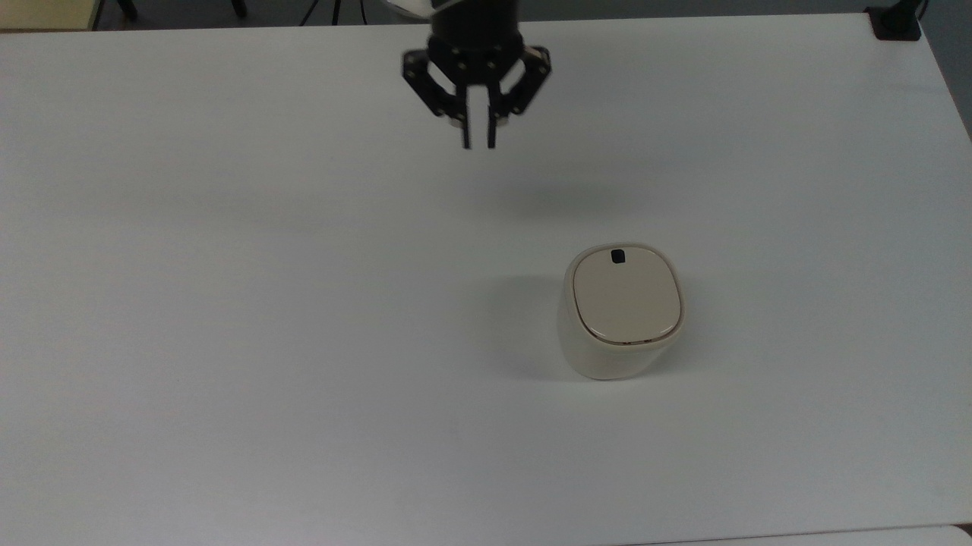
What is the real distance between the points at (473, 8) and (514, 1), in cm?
3.6
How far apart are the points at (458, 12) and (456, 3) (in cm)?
0.7
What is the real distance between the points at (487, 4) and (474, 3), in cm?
1.1
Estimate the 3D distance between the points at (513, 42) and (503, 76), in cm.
3.5
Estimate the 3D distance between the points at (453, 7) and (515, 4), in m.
0.053
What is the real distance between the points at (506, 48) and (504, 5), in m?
0.055
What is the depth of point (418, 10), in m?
0.471
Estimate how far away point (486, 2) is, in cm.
51.6
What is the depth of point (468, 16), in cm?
52.4
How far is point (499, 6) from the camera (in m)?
0.522
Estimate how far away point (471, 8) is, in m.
0.518
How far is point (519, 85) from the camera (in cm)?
63.1
